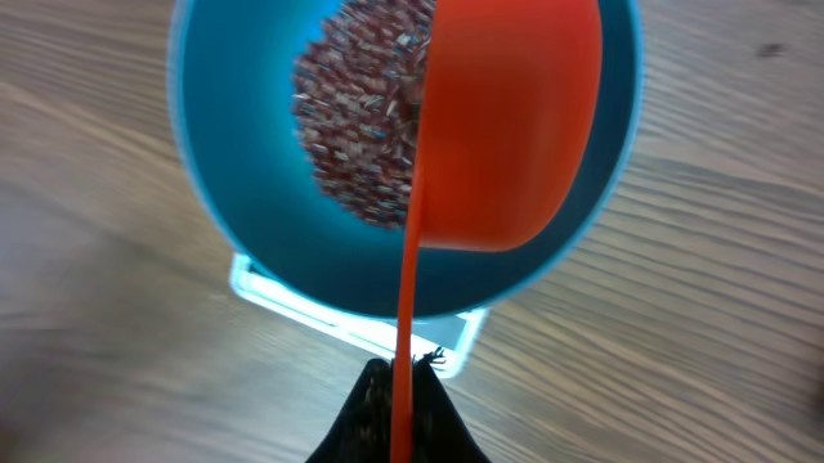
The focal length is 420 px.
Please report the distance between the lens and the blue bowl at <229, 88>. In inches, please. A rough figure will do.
7
